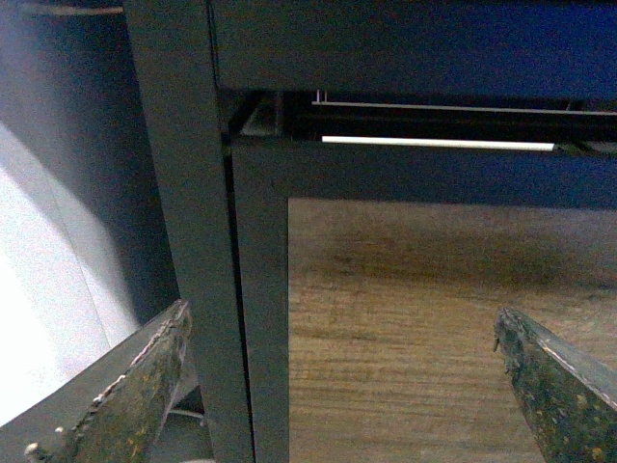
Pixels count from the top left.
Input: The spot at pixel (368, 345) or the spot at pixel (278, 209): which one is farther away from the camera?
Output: The spot at pixel (368, 345).
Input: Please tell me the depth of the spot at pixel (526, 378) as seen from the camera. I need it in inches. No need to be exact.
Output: 3 inches.
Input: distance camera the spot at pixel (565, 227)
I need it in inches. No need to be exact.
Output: 8 inches.
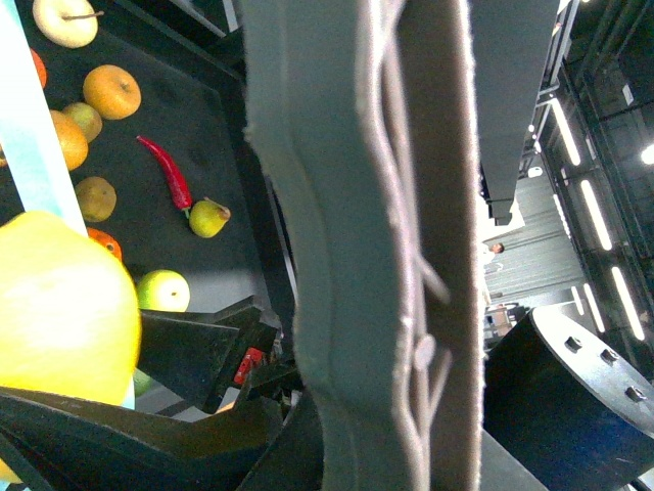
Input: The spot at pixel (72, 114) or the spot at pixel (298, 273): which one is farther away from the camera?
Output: The spot at pixel (72, 114).
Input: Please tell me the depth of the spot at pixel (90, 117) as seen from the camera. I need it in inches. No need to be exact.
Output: 23 inches.
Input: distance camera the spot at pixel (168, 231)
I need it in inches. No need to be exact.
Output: 28 inches.
